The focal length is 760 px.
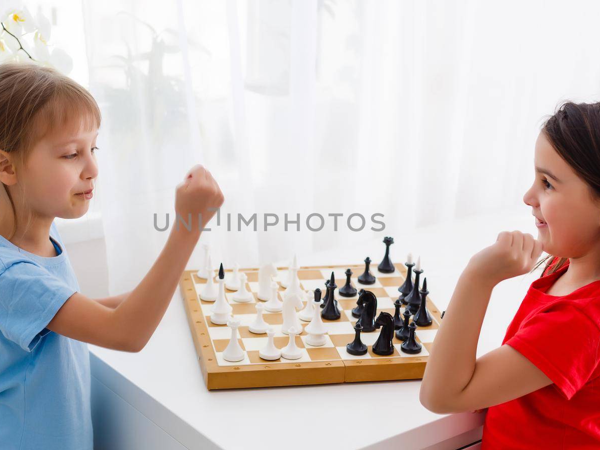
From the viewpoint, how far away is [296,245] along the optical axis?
1955mm

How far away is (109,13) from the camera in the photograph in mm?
1477

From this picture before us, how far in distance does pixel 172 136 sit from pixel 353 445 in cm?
87

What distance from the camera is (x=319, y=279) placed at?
1.43 metres

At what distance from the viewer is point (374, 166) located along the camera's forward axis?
6.92 feet

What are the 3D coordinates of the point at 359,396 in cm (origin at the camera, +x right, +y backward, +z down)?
(8, -110, 25)

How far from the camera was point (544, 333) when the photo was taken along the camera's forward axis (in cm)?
95

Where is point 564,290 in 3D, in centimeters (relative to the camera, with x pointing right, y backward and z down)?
(35, -104, 9)

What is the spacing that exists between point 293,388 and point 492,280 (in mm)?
340

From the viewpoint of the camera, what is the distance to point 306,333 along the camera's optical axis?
3.97ft

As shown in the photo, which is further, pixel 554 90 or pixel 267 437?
pixel 554 90

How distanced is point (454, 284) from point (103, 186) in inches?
29.1

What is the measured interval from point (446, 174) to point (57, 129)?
1500mm

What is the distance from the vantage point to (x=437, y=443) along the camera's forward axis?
3.56ft

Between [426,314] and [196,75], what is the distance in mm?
744

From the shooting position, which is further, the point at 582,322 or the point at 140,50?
the point at 140,50

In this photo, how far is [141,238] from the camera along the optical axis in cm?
160

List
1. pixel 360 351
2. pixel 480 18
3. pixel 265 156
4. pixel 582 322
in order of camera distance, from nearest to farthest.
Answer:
pixel 582 322, pixel 360 351, pixel 265 156, pixel 480 18

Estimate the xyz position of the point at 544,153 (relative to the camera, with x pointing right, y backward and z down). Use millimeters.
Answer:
(316, -998, -92)

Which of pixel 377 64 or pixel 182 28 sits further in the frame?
pixel 377 64

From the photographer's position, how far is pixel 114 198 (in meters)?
1.55

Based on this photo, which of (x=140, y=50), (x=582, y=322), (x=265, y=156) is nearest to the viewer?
(x=582, y=322)

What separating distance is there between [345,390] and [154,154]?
2.39ft
